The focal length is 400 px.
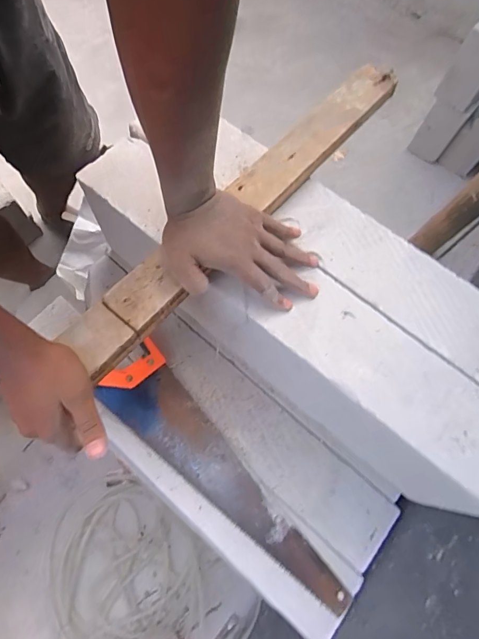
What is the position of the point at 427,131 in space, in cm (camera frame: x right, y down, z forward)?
(56.6, -57.0, 119.7)

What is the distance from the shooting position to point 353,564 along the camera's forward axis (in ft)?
1.798

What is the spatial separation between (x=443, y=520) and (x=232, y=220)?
1.361 feet

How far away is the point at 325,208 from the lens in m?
0.499

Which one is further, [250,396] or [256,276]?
[250,396]

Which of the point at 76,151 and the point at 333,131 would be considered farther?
the point at 76,151

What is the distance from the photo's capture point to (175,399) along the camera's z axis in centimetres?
60.1

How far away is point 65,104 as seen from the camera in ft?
1.793

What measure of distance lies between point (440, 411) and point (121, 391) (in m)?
0.416

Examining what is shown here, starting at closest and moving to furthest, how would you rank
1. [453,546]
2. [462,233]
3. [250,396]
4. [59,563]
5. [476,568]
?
[476,568], [453,546], [250,396], [59,563], [462,233]

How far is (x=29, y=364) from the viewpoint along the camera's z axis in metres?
0.349

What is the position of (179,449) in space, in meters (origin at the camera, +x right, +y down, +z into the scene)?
(-0.085, 0.180, 0.583)

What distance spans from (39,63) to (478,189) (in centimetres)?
88.0

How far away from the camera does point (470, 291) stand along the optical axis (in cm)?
46.8

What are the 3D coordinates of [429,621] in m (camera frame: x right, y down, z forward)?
(0.175, 0.277, 0.405)

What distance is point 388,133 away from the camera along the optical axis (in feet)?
5.063

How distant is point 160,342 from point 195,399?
0.105 m

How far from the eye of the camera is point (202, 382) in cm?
62.4

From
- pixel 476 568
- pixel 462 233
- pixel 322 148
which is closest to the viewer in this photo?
pixel 476 568

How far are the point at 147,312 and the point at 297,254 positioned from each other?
17.9 centimetres

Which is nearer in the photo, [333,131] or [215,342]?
[333,131]

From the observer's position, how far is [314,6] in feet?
5.399

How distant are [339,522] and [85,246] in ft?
2.034
